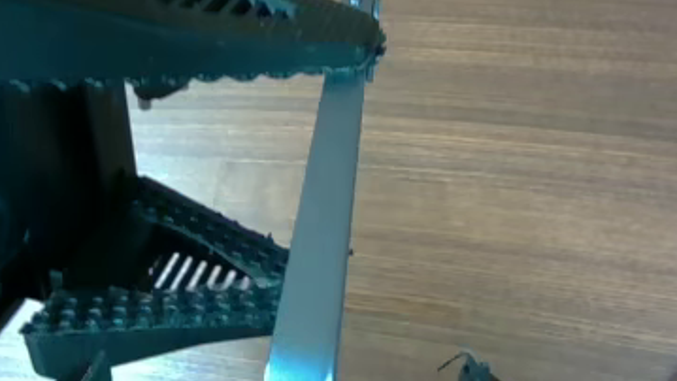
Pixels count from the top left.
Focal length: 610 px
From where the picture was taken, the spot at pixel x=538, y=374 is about 41.6 centimeters away.
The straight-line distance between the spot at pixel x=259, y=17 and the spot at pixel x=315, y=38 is 1.7 centimeters.
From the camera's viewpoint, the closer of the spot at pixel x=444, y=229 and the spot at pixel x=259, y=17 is the spot at pixel x=259, y=17.
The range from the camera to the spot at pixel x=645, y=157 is 46.4 centimeters.
